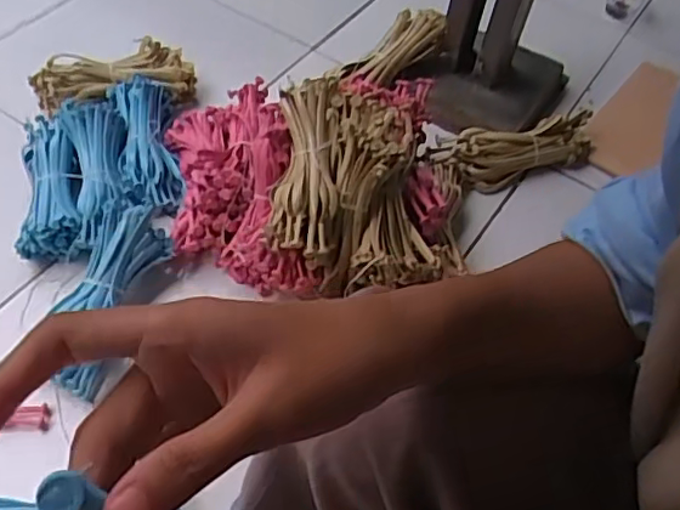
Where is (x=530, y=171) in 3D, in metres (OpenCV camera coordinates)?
(0.258, -0.113, 0.920)

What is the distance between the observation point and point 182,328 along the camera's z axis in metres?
0.21

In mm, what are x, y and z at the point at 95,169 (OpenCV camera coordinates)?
(-294, -103, 816)

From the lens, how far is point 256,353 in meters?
0.21

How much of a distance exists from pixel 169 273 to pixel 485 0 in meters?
0.56

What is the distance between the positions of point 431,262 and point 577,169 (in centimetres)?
30.9

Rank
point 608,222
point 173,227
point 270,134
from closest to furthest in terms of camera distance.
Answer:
point 608,222, point 270,134, point 173,227

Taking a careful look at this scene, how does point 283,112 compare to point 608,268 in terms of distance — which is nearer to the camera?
point 608,268

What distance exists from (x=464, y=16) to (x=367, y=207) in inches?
14.63

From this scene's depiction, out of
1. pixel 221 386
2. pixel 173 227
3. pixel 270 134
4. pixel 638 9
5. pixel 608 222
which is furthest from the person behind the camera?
pixel 638 9

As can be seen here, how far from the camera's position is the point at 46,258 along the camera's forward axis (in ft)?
2.59

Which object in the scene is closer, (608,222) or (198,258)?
(608,222)

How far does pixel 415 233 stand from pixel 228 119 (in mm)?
292

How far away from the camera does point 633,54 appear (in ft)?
3.54

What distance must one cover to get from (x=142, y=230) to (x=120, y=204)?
0.04 metres

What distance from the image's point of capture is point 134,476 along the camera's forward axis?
7.46 inches

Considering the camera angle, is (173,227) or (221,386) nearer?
(221,386)

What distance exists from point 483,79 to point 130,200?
50.8 cm

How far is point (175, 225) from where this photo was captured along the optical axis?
2.696 feet

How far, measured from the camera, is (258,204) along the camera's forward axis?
2.525 feet

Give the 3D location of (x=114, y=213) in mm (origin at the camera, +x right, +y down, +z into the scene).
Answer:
(-249, -46, 749)

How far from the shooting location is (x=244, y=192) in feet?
2.55

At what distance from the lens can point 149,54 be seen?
946 mm
